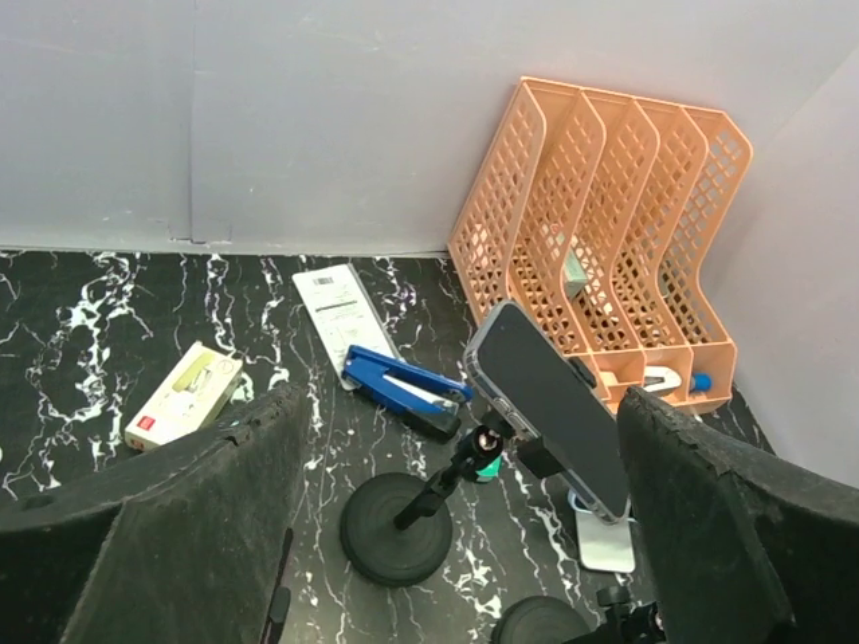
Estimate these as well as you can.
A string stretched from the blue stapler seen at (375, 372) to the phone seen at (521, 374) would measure 33.0 cm.
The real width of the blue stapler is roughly 5.6 cm.
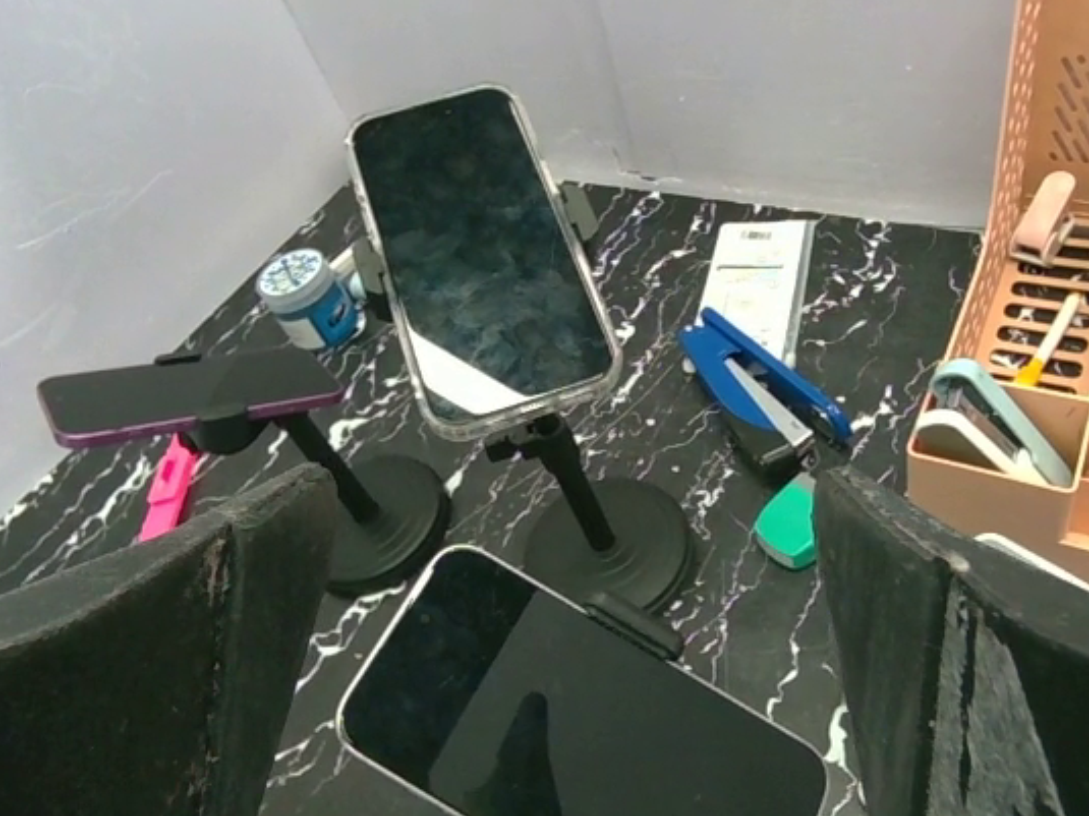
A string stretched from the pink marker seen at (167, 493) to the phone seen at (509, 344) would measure 51.3 cm.
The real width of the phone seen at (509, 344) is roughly 7.4 cm.
